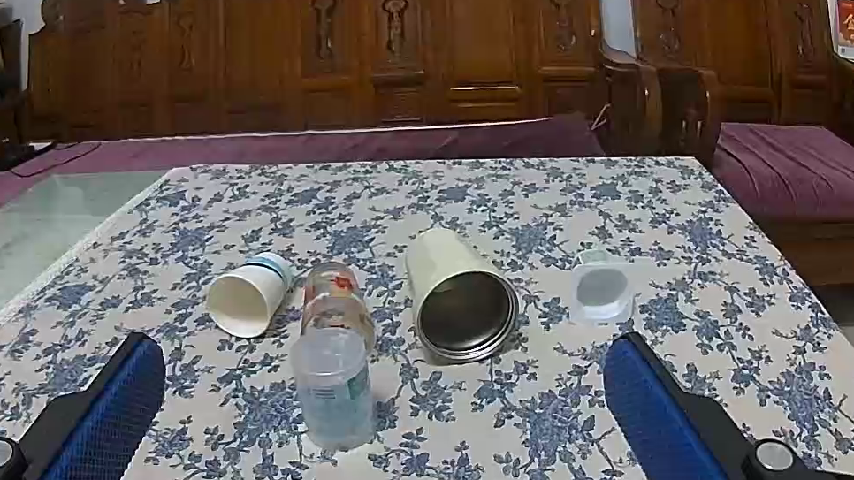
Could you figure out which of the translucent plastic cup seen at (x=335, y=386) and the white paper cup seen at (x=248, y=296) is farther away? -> The white paper cup.
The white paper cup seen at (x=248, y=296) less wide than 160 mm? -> Yes.
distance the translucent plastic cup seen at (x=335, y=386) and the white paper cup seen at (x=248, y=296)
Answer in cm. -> 18.7 cm.
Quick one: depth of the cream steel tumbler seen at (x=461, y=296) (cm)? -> 49.5 cm.
